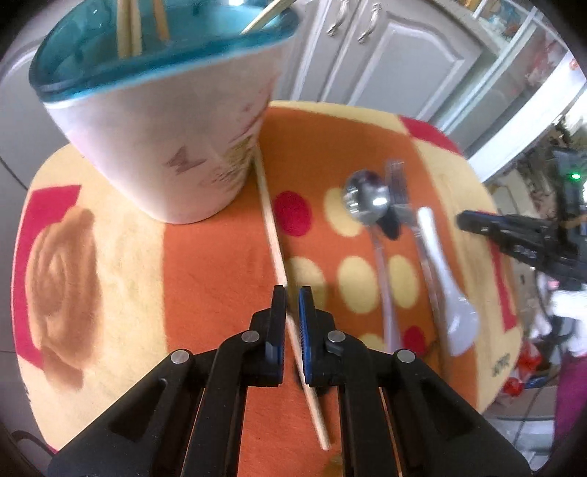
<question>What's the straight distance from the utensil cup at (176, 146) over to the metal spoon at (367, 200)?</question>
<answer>0.137 m</answer>
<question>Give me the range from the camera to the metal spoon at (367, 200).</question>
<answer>0.163 m</answer>
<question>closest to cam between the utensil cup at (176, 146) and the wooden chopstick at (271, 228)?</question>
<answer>the utensil cup</answer>
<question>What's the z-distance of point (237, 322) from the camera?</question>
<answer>0.128 m</answer>
